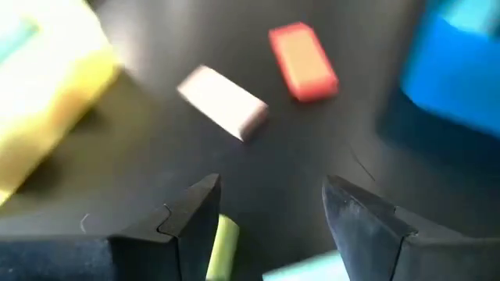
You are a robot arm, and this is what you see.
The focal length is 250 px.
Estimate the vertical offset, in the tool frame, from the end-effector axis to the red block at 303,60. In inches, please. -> 1.9 in up.
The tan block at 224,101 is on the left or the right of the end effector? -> Left.
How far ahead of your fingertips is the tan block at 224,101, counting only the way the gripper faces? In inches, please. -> 3.3 in.
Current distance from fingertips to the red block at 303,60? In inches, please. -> 4.6 in.
